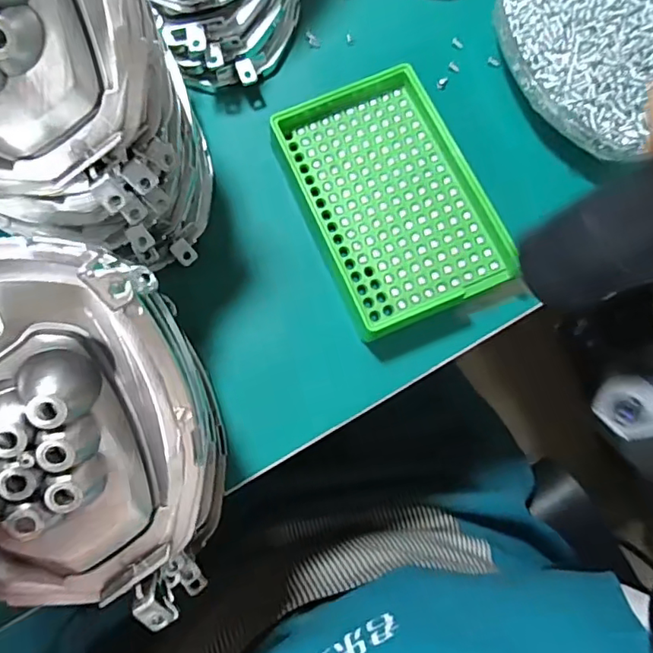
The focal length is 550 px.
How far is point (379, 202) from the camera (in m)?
0.30
